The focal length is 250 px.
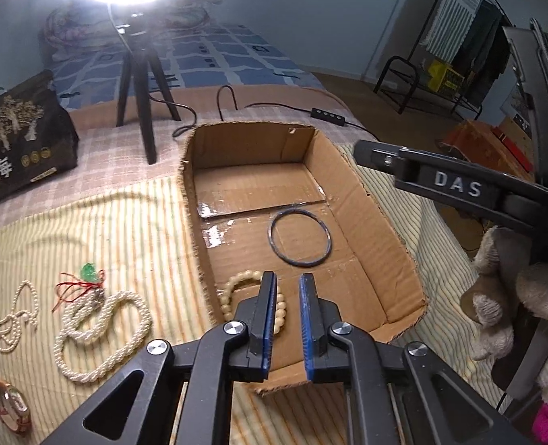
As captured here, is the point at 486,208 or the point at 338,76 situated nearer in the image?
the point at 486,208

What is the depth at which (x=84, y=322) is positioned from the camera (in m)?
0.165

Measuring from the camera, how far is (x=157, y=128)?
1.129 ft

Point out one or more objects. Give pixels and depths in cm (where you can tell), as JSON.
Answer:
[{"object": "dark snack bag", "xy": [15, 144]}, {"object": "box", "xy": [383, 220], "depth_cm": 23.1}]

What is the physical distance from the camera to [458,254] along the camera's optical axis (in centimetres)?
31.2

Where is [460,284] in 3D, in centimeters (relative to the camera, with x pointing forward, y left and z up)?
(27.7, -26.9, -9.2)

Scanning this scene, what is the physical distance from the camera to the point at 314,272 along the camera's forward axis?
0.788ft

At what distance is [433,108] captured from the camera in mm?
1921

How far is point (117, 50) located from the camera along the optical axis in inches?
23.75

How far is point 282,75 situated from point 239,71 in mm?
123

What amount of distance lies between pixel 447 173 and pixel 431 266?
0.851 feet

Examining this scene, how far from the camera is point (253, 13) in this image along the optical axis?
112.5 centimetres

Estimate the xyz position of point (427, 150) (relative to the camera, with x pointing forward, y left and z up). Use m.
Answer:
(1.284, -0.946, 0.447)

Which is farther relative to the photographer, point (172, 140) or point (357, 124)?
point (357, 124)

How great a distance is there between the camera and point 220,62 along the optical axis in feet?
2.004

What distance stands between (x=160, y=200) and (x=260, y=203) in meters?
0.114

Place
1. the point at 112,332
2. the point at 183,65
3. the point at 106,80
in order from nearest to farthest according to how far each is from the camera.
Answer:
the point at 112,332 → the point at 106,80 → the point at 183,65

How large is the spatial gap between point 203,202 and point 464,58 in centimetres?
244.3
